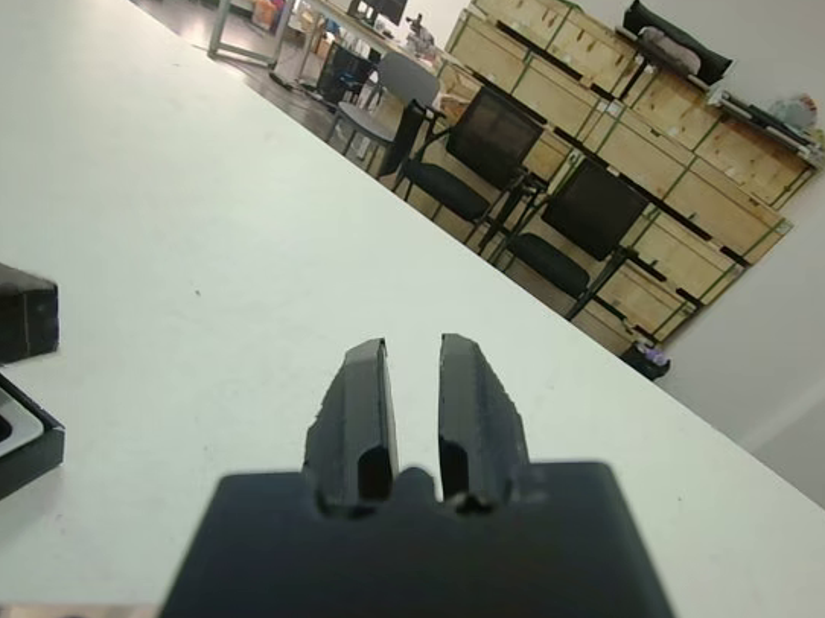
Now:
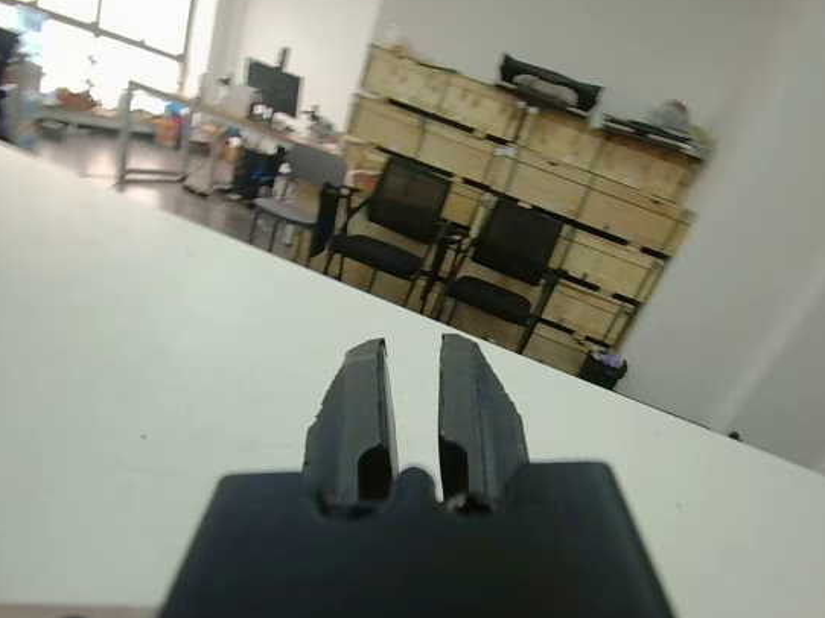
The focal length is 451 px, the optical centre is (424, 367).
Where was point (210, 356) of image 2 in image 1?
[268, 241]
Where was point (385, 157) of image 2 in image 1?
[480, 86]
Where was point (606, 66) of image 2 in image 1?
[744, 39]
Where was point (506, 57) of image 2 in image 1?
[635, 2]
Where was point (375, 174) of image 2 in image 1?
[465, 102]
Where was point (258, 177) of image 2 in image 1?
[346, 80]
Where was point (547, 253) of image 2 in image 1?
[622, 229]
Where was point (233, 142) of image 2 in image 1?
[329, 37]
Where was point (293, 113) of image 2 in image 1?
[397, 18]
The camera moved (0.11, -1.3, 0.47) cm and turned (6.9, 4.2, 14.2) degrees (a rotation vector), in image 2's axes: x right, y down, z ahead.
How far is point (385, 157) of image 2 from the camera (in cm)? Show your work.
Same point in image 1: (480, 86)
Lens distortion: small
Without the rotation = (480, 86) rotated by (-6.9, -4.2, -14.2) degrees = (385, 155)
Shift in y = 155 − 157 = -2 px, too small to triangulate
Estimated depth ≈ 298.5 cm
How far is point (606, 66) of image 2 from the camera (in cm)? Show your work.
Same point in image 1: (744, 39)
Lens distortion: too large to triangulate
Estimated depth ≈ 278.6 cm
